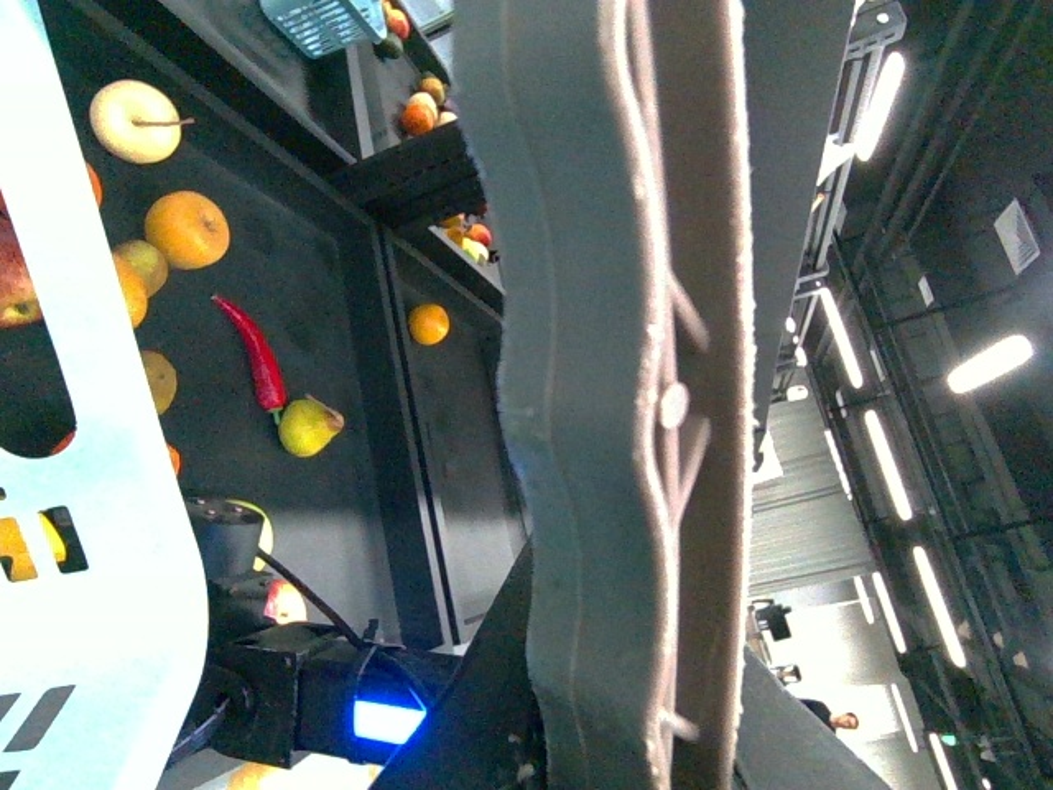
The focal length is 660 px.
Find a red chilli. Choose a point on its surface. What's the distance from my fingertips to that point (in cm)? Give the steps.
Where the fingertips would meet: pixel (585, 541), depth ~ 10.2 cm
Red chilli: pixel (252, 349), depth ~ 73.7 cm
Ahead = object depth - fingertip depth = 73.7 - 10.2 = 63.5 cm
Right of the fingertips ~ -31.9 cm
Down from the fingertips ~ -8.1 cm
Distance = sqrt(ahead**2 + right**2 + down**2) = sqrt(63.5**2 + (-31.9)**2 + (-8.1)**2) = 71.5 cm
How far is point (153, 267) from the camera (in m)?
0.609
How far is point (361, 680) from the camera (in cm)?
31.3
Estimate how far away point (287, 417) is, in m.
0.763
